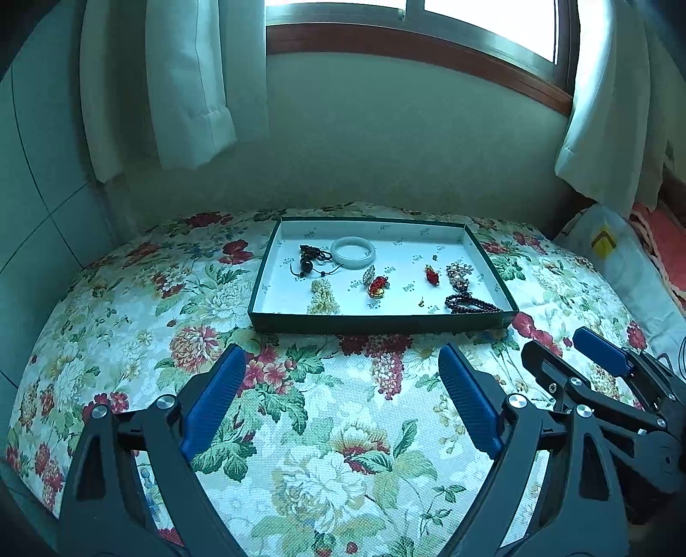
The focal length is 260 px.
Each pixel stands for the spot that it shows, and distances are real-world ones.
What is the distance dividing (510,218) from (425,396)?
651mm

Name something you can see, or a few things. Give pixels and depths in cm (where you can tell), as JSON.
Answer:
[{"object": "black cord pendant", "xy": [310, 256]}, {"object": "red knot charm", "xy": [377, 287], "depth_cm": 33.9}, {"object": "floral cloth", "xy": [326, 428], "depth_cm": 21.6}, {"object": "dark bead bracelet", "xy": [471, 303]}, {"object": "pale jade bangle", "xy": [352, 252]}, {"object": "shallow dark-green tray", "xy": [381, 322], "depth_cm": 28.3}]

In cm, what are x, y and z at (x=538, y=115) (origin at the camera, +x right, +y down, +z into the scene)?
(52.6, -43.1, 45.8)

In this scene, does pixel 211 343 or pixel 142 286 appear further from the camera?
pixel 142 286

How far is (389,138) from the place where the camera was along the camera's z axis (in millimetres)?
515

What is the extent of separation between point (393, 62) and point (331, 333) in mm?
535

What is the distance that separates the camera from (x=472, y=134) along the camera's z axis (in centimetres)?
51.0

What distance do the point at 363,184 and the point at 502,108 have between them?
0.417 m

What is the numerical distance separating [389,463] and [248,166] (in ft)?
1.906

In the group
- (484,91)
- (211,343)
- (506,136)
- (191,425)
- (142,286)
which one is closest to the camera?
(191,425)

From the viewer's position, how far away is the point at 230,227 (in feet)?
1.666

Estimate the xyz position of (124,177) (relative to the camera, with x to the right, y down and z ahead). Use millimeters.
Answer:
(-576, -263, 485)

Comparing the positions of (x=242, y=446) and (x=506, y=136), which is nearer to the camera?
(x=242, y=446)

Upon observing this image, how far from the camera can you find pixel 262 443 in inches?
7.86

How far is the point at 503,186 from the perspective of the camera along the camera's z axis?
594mm

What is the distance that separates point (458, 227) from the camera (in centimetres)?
44.2

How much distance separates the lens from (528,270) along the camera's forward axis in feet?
1.337

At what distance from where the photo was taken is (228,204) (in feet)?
1.818
